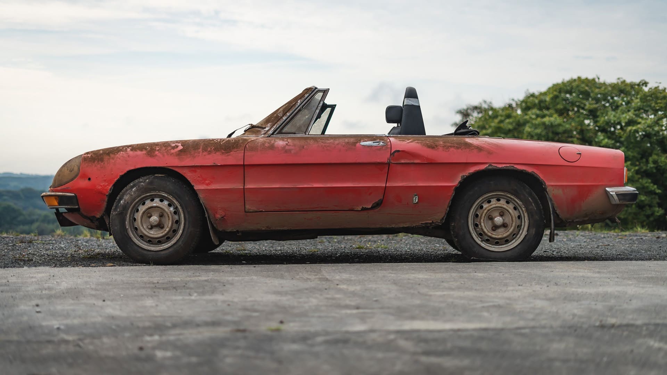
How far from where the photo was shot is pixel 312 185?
5527 mm

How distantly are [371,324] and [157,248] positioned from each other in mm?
3294

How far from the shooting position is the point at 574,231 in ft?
38.9

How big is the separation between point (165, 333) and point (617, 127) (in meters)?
31.0

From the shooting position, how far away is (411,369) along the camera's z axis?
2217 mm

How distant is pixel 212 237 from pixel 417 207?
1788 mm

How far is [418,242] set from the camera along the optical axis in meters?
9.10

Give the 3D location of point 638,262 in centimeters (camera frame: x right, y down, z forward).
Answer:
(254, 62, 548)

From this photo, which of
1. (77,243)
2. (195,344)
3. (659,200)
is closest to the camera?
(195,344)

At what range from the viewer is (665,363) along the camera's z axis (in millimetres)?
2371

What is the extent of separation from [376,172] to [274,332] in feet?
9.89

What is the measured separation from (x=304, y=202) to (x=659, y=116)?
2833 cm

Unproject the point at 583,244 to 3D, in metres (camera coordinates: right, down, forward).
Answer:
(3.28, 0.75, 8.61)

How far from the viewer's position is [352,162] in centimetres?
554

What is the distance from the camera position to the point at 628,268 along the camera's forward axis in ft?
16.2

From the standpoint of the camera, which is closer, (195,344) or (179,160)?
(195,344)

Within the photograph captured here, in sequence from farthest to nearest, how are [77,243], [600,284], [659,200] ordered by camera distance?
1. [659,200]
2. [77,243]
3. [600,284]

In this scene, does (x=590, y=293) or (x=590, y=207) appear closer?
(x=590, y=293)

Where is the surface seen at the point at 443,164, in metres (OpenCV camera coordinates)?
(0.94, -0.19, 5.62)

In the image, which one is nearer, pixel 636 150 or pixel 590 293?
pixel 590 293

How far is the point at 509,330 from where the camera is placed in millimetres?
2738

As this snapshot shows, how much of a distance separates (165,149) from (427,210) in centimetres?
232

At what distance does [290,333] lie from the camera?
8.78ft
